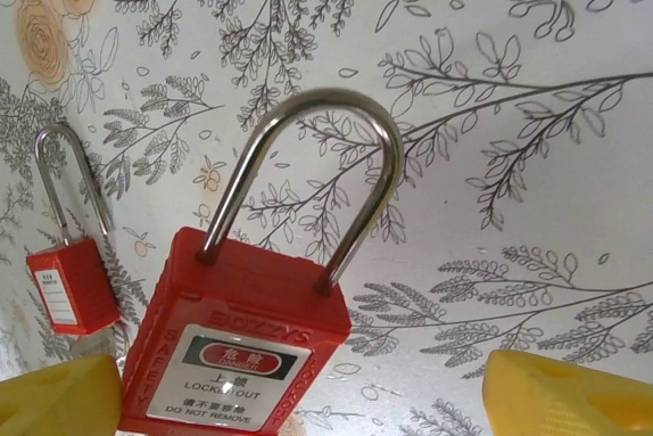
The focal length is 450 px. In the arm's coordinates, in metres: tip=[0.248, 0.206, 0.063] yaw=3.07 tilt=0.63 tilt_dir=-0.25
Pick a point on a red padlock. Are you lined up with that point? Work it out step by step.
Red padlock: pixel (232, 331)
Where the gripper would land, going straight down: (303, 375)
Error right in the picture ≈ -0.007 m
Error up in the picture ≈ 0.016 m
Picture right, in the arm's axes = (cos(yaw), sin(yaw)) = (cos(3.07), sin(3.07)) = (-0.997, 0.072)
Picture up, in the arm's axes = (-sin(yaw), cos(yaw)) = (-0.072, -0.997)
Move = error right × picture right + error up × picture up = -0.007 × (-0.997, 0.072) + 0.016 × (-0.072, -0.997) = (0.006, -0.016) m
Goal = tip + move = (0.248, 0.206) + (0.006, -0.016) = (0.254, 0.190) m
Distance to move = √(0.006² + (-0.016)²) = 0.017 m
Lined up (within 0.02 m)? 0.017 < 0.02, so yes
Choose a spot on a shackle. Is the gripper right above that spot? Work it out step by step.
Shackle: pixel (317, 150)
Where the gripper would land, going straight down: (303, 375)
Error right in the picture ≈ -0.029 m, ignoring height (the point only appears right of the landing spot because of the viewpoint)
Error up in the picture ≈ 0.036 m
Picture right, in the arm's axes = (cos(yaw), sin(yaw)) = (cos(3.07), sin(3.07)) = (-0.997, 0.072)
Picture up, in the arm's axes = (-sin(yaw), cos(yaw)) = (-0.072, -0.997)
Move = error right × picture right + error up × picture up = -0.029 × (-0.997, 0.072) + 0.036 × (-0.072, -0.997) = (0.026, -0.038) m
Goal = tip + move = (0.248, 0.206) + (0.026, -0.038) = (0.274, 0.168) m
Distance to move = √(0.026² + (-0.038)²) = 0.046 m
Lined up (within 0.02 m)? 0.046 ≥ 0.02, so no
